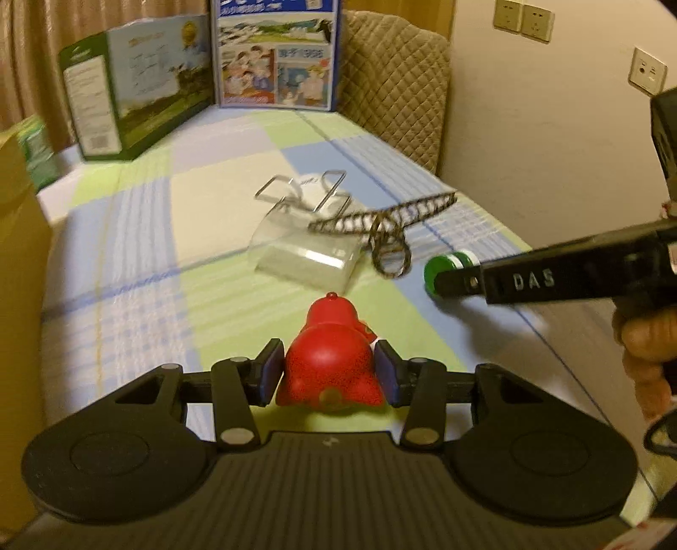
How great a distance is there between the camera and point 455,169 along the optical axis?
2.896 feet

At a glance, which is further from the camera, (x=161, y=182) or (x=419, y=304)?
(x=161, y=182)

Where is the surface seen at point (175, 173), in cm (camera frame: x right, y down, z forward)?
(-19.1, -11.7, 34.3)

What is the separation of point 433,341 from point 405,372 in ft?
0.352

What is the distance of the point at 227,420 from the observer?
6.6 cm

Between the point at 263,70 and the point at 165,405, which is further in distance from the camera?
the point at 263,70

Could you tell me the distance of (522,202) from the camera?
0.718 metres

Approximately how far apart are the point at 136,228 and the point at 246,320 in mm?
166

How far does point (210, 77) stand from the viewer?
20.08 inches

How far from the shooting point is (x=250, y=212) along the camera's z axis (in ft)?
0.955

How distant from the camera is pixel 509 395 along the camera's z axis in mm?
77

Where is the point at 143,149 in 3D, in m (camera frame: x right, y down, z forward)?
(-0.280, -0.179, 0.387)

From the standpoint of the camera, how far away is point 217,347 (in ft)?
0.618

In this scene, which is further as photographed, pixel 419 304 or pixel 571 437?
pixel 419 304

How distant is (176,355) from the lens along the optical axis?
0.594 ft

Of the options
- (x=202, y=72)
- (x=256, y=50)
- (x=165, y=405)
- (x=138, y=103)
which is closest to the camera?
(x=165, y=405)

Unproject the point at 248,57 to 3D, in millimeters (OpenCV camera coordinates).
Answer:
(-145, -372, 452)

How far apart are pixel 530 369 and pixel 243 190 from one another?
0.311 m

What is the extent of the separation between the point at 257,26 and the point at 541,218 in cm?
77.4

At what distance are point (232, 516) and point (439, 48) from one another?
884mm

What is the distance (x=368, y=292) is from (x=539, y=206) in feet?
2.284

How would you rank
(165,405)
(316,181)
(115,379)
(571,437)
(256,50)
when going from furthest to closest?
(256,50)
(316,181)
(115,379)
(165,405)
(571,437)

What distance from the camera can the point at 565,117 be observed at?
0.513m
